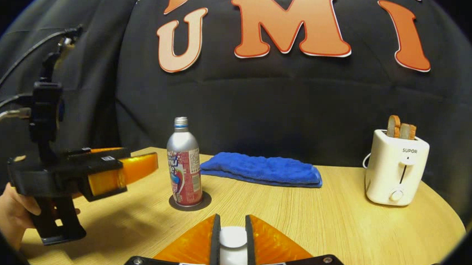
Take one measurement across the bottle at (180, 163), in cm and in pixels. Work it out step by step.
Physical size ≈ 5.7 cm
Edge pixels: (168, 164), (199, 162)
Size in the image = √((199 - 168)² + (164 - 162)²) = 31 px
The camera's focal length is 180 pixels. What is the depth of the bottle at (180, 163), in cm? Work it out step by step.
Depth = focal length · physical size / size in the image = 180 · 5.7 / 31 = 33.1 cm
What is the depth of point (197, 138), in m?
0.68
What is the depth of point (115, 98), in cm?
80.9
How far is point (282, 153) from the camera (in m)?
0.57
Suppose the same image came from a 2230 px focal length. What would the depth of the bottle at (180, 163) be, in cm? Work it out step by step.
Depth = focal length · physical size / size in the image = 2230 · 5.7 / 31 = 410.0 cm
